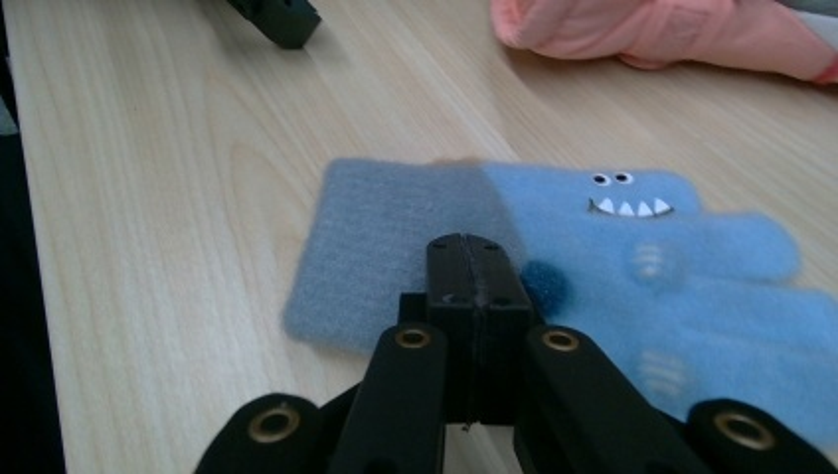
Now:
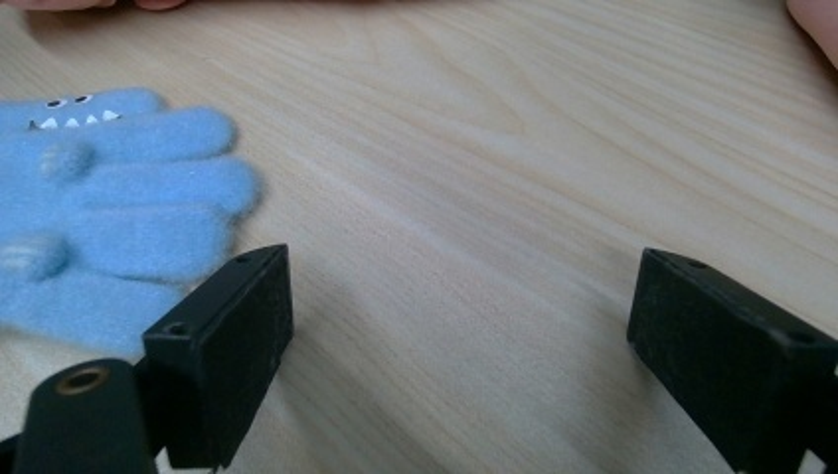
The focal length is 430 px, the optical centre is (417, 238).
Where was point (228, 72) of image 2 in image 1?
[732, 165]
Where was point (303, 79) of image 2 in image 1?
[829, 198]
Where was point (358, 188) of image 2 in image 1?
out of view
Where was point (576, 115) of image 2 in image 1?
out of view
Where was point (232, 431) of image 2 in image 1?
on the gripper
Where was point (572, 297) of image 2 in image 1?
out of view
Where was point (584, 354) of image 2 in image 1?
out of view
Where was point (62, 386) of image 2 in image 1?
on the gripper
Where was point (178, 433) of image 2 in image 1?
on the gripper
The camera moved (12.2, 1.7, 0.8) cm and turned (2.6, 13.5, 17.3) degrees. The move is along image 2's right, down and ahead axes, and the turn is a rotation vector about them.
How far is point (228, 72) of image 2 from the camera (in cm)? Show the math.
Same point in image 1: (732, 165)
Lens distortion: small
Corrected for the turn = (732, 165) rotated by (-2.6, -13.5, -17.3) degrees = (569, 128)
Disparity in x = 569 - 228 = 341 px
Pixels from centre = 569 - 417 = 152 px
Depth = (focal length × move right - pixels from centre × move ahead) / disparity = (430 × 12.2 - 152 × 0.8) / 341 = (5246 - 121.6) / 341 = 5124.4 / 341 = 15.0 cm
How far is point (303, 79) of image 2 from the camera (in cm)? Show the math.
Same point in image 1: (829, 198)
Lens distortion: small
Corrected for the turn = (829, 198) rotated by (-2.6, -13.5, -17.3) degrees = (646, 135)
Disparity in x = 646 - 303 = 343 px
Pixels from centre = 646 - 417 = 229 px
Depth = (focal length × move right - pixels from centre × move ahead) / disparity = (430 × 12.2 - 229 × 0.8) / 343 = (5246 - 183.2) / 343 = 5062.8 / 343 = 14.8 cm
